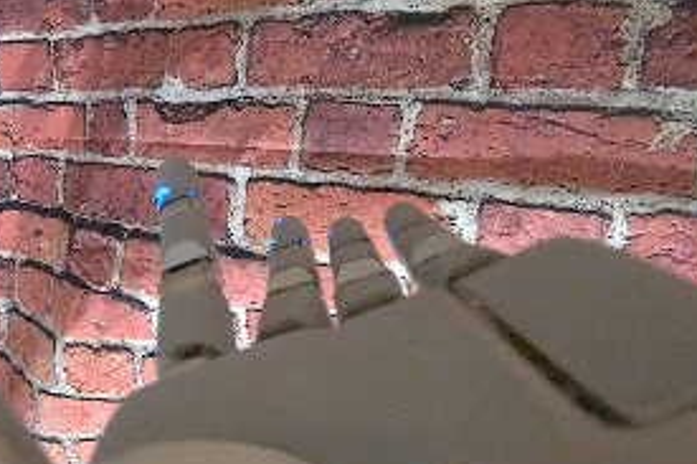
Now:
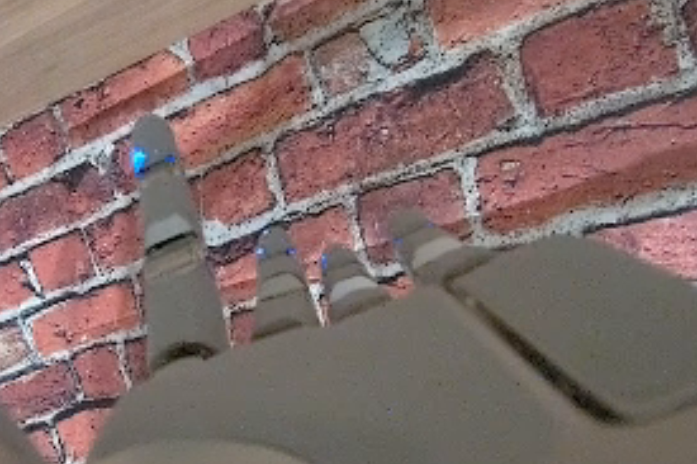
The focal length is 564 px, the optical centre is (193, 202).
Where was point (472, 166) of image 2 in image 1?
[416, 110]
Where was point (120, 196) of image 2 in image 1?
[96, 22]
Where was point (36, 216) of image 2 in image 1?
[8, 13]
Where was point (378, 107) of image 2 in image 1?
[357, 25]
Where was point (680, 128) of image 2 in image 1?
[598, 140]
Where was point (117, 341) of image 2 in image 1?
[60, 158]
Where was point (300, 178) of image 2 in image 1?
[265, 66]
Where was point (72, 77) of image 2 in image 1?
out of view
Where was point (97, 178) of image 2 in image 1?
out of view
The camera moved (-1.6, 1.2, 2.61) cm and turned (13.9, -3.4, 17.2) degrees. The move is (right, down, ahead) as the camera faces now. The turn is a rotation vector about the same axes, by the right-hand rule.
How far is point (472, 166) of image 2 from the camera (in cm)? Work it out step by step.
Match in image 1: (416, 110)
Lens distortion: small, but non-square pixels can throw off triangulation
Depth ≈ 43.1 cm
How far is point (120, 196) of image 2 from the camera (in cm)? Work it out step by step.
Match in image 1: (96, 22)
Lens distortion: small, but non-square pixels can throw off triangulation
Depth ≈ 66.8 cm
